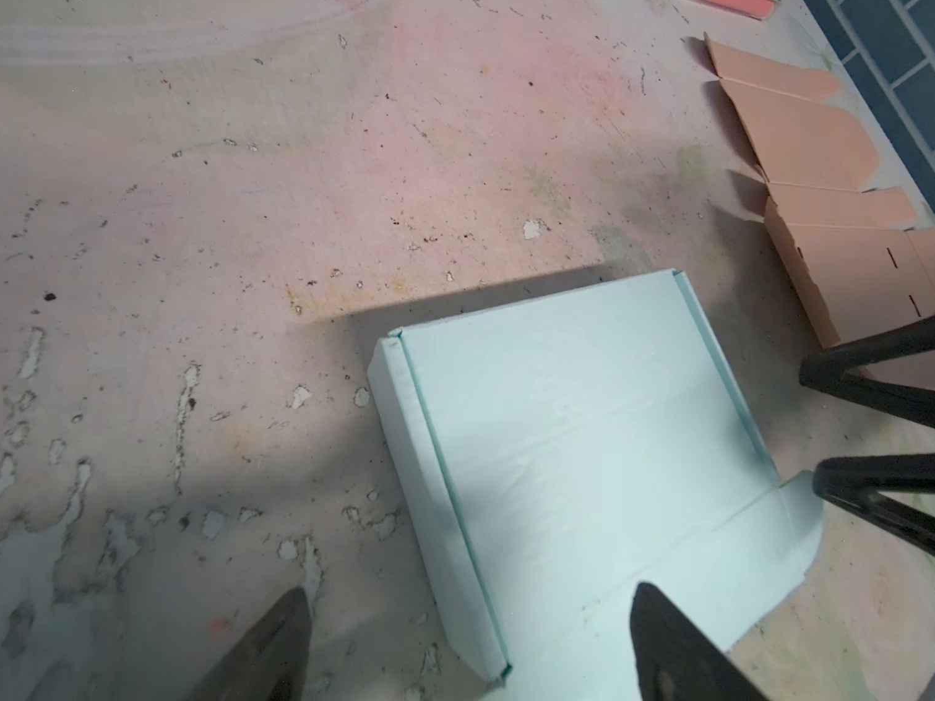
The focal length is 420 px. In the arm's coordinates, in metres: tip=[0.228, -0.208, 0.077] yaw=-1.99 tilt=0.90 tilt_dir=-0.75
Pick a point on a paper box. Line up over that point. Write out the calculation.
Paper box: at (588, 473)
Where the gripper would land: (391, 579)
Gap right in the picture ≈ 0.059 m
Gap up in the picture ≈ 0.033 m
Picture right, in the arm's axes = (cos(yaw), sin(yaw)) = (cos(-1.99), sin(-1.99)) = (-0.407, -0.913)
Picture up, in the arm's axes = (-sin(yaw), cos(yaw)) = (0.913, -0.407)
Move = gap right × picture right + gap up × picture up = 0.059 × (-0.407, -0.913) + 0.033 × (0.913, -0.407) = (0.006, -0.067) m
New position = tip + move = (0.228, -0.208) + (0.006, -0.067) = (0.234, -0.275) m
Length of the move = √(0.006² + (-0.067)²) = 0.067 m
Lined up before moving (within 0.02 m)? 0.067 ≥ 0.02, so no
